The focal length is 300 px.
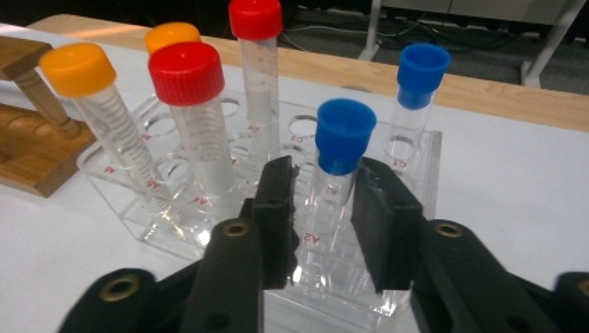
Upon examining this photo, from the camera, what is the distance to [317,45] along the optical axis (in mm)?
1712

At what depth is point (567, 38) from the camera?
1608 millimetres

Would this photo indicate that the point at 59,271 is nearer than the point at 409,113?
No

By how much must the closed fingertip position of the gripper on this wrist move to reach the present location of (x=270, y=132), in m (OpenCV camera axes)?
(-0.021, -0.023, 0.041)

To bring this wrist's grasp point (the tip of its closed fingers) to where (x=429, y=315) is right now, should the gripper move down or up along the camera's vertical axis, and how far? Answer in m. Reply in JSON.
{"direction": "down", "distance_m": 0.026}

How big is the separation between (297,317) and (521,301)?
0.413ft

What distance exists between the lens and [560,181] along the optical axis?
21.2cm

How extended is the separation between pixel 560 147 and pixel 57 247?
36.5 centimetres

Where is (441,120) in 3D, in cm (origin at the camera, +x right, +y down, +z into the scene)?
(12.8, -4.0, 26.2)

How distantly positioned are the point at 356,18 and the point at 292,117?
2022mm

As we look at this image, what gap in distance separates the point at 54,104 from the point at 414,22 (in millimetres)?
2003

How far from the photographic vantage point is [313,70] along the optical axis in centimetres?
36.4

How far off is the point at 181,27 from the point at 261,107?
4.9cm

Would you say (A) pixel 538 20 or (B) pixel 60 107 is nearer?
(B) pixel 60 107

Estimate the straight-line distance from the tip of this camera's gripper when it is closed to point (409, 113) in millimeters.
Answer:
46

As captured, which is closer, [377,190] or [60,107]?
[377,190]

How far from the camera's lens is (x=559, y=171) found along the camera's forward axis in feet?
0.714

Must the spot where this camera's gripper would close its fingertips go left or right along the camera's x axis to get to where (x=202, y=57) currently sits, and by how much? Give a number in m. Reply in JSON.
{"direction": "left", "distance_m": 0.035}

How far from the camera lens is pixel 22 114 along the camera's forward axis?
0.866 ft

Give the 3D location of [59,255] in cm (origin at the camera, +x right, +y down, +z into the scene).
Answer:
(-14.5, 5.6, 18.5)

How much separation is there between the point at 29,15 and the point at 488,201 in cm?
146.5

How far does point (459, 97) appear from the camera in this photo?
314 mm

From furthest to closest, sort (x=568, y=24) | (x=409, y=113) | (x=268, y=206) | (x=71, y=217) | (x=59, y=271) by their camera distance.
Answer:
(x=568, y=24)
(x=71, y=217)
(x=59, y=271)
(x=409, y=113)
(x=268, y=206)

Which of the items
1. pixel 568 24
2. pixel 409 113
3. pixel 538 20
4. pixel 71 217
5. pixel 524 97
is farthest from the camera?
pixel 538 20

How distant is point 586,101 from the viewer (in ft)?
0.988

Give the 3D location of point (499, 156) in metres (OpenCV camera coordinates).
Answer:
(0.158, -0.008, 0.230)

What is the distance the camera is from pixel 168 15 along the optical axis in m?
1.398
